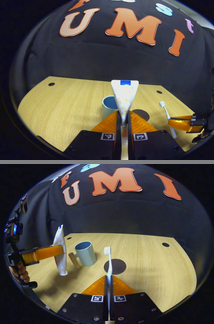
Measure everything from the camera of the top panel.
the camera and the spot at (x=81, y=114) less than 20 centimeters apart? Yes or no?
No
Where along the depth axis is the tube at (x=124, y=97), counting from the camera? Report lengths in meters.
0.124 meters
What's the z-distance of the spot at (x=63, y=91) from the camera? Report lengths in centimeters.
45.2 centimeters
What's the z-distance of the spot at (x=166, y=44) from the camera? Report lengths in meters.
0.431 meters
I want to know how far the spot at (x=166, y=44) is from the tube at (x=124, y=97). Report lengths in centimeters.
67.2 centimeters
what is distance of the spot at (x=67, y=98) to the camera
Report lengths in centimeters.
39.7 centimeters
